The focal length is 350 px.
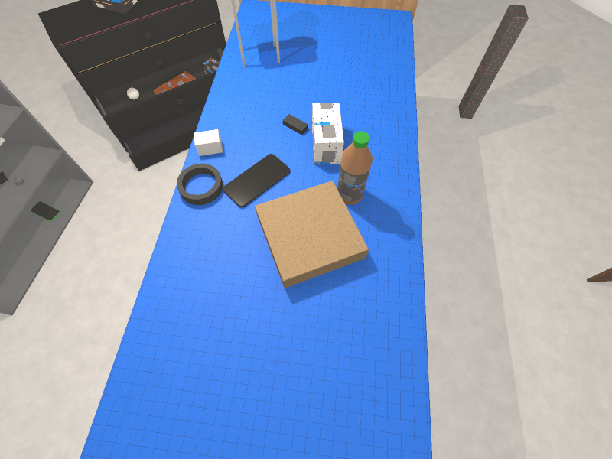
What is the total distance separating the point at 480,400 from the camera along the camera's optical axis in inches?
54.07

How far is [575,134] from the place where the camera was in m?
2.03

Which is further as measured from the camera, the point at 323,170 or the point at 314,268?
the point at 323,170

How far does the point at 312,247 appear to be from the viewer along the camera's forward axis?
27.18 inches

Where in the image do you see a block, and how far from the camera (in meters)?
(295, 124), 0.885 meters

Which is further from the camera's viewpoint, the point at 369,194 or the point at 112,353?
the point at 112,353

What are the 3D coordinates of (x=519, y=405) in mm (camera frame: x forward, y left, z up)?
(1365, -842, -695)

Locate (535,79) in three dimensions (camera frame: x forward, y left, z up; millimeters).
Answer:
(2249, -1492, 976)

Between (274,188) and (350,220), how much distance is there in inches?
8.11

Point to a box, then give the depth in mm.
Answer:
(327, 133), 789 mm

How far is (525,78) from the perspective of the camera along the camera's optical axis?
7.388 feet

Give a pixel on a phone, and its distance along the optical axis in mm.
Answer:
(256, 180), 811 mm

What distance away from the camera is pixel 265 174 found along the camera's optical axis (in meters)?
0.82

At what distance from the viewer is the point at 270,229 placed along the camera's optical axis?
2.325 ft

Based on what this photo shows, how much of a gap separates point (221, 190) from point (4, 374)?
4.534 feet

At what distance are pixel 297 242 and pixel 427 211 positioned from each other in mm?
1266

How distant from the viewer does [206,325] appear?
663 mm

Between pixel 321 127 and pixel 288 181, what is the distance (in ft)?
0.48

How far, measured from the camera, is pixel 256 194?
79.3 cm

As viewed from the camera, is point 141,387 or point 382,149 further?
point 382,149
